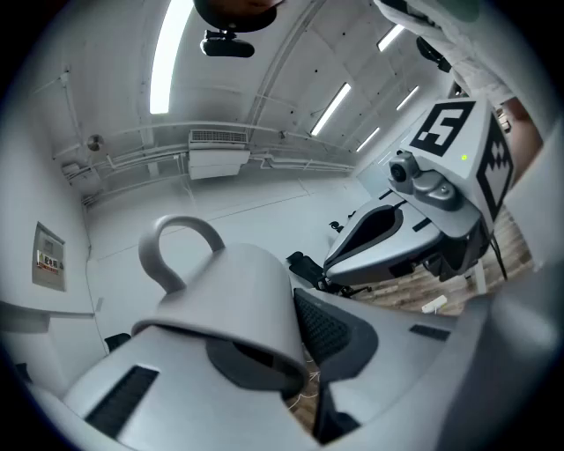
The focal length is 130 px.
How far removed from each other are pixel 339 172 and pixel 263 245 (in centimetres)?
462.5

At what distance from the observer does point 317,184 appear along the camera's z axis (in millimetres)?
3529

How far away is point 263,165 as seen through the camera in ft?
7.45

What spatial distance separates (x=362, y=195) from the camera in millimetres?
4803

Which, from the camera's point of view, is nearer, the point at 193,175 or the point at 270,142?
the point at 193,175

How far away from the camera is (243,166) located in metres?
2.56

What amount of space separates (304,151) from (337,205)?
1.68m

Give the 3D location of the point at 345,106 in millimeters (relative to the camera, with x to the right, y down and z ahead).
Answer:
(1673, -3173, 2676)

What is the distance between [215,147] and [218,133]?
0.20 meters

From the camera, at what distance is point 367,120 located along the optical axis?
11.533 ft

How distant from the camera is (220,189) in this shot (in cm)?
204.4

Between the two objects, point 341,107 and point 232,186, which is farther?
point 341,107

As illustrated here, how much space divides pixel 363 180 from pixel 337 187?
174.9 centimetres

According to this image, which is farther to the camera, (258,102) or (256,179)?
(256,179)

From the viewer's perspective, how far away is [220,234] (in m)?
1.70

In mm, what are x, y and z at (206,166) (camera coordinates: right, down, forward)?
(-1096, -819, 1663)

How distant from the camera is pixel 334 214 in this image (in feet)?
10.49

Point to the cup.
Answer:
(233, 294)
